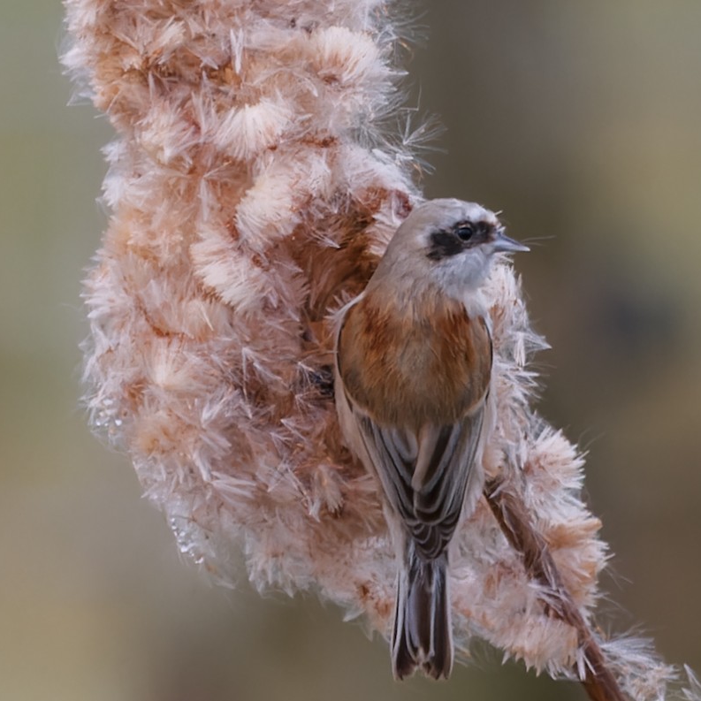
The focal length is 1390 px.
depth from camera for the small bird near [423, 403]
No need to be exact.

Around 31 cm.

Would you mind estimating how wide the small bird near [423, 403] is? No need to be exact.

It's about 3 cm across.

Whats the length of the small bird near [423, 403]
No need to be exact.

Around 10 cm, longest side.

